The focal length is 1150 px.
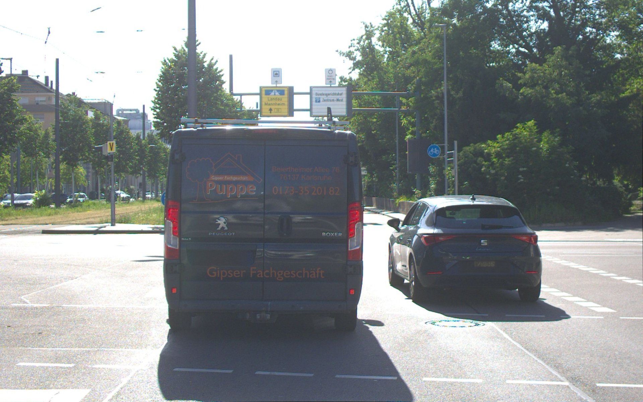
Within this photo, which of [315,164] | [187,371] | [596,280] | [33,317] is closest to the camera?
[187,371]

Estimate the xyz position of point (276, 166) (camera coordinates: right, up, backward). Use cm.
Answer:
(-42, 29, -1129)

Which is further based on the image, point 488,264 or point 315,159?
point 488,264

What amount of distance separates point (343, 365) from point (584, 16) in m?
55.4

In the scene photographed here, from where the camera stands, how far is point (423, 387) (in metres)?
9.15

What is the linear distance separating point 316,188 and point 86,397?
3571 mm

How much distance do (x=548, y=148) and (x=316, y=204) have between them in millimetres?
36504

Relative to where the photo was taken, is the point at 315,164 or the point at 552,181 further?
the point at 552,181

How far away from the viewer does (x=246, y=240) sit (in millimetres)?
11275

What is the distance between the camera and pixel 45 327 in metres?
12.6

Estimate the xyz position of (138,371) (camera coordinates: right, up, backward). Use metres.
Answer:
(-1.53, -1.46, -9.68)

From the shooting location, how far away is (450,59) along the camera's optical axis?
61.0 meters

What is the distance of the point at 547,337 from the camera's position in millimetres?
11991

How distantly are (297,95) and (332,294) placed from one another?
173 feet

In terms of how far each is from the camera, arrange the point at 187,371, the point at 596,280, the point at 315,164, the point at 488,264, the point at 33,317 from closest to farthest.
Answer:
the point at 187,371 < the point at 315,164 < the point at 33,317 < the point at 488,264 < the point at 596,280

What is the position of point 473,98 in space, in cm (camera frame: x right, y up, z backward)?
(721, 460, -5391)

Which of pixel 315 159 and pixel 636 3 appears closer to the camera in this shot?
pixel 315 159

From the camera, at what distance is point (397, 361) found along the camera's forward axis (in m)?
10.6

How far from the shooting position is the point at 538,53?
196 ft

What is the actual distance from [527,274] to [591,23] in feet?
154

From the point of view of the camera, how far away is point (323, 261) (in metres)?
11.4

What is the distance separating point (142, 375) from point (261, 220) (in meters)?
2.38

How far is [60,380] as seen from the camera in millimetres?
9309
